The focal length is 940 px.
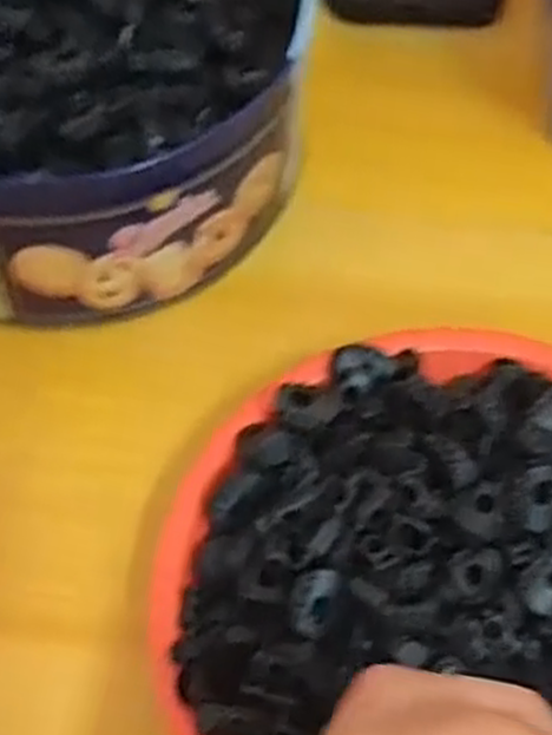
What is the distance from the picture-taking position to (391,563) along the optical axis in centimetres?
27.9

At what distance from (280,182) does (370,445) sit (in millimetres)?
123

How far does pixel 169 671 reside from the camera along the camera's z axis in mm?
277

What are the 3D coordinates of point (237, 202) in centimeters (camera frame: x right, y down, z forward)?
(-1.3, -5.6, 35.4)

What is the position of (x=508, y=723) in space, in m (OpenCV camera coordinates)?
(0.043, 0.065, 0.164)

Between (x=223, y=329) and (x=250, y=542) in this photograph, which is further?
(x=223, y=329)

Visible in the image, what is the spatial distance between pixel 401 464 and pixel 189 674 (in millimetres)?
95

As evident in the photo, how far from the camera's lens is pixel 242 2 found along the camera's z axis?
0.445 meters

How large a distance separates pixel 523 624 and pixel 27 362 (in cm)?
29.2

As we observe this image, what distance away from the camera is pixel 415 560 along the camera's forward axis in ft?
0.926

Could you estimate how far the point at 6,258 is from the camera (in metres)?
0.334

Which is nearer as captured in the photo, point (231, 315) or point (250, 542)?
point (250, 542)

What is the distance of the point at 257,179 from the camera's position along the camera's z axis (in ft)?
1.167

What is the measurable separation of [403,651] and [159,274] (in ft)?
0.534

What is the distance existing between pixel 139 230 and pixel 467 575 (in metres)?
0.158

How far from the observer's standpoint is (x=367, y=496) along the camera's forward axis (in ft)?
0.952

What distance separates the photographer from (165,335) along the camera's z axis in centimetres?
52.2

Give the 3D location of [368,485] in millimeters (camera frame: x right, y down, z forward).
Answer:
(29, 37, 291)

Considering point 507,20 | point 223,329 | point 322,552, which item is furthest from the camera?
point 223,329

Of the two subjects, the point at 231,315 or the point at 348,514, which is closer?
the point at 348,514

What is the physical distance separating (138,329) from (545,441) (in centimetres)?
27.0

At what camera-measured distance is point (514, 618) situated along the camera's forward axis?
286 mm

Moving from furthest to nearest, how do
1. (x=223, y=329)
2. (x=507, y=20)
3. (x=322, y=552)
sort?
(x=223, y=329)
(x=507, y=20)
(x=322, y=552)
